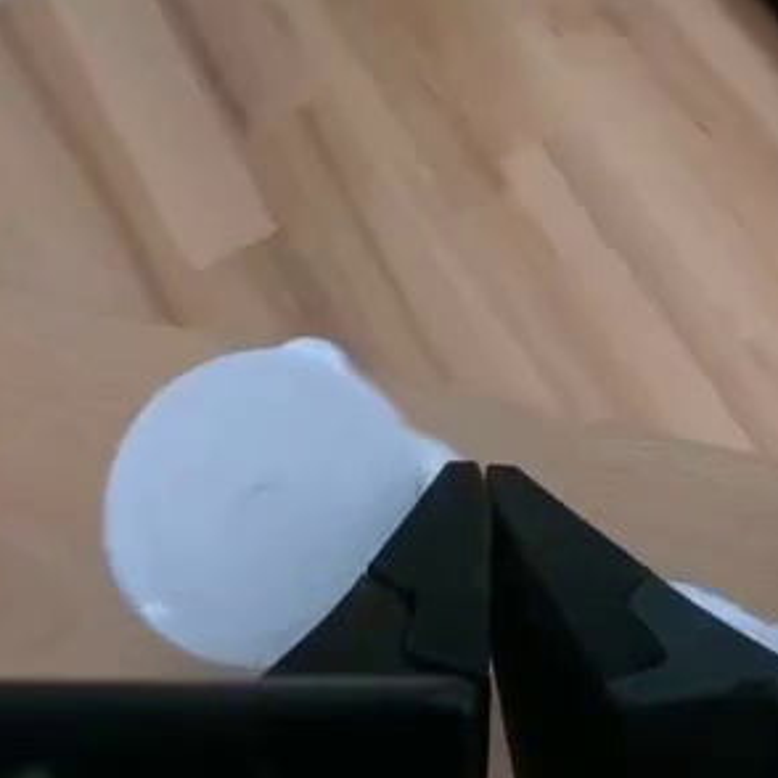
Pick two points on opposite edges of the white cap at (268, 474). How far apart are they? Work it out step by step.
Physical size ≈ 3.8 cm
Opposite edges: (141, 613), (358, 377)
Size in pixels = sqrt((358 - 141)^2 + (613 - 377)^2) = 321 px
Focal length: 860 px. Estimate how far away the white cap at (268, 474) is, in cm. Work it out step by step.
Depth = focal length * physical size / size in pixels = 860 * 3.8 / 321 = 10.2 cm
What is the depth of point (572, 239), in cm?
36.8
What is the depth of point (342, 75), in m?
0.395
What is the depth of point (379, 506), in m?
0.107
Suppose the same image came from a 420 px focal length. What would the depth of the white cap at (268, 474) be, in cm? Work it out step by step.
Depth = focal length * physical size / size in pixels = 420 * 3.8 / 321 = 5.0 cm
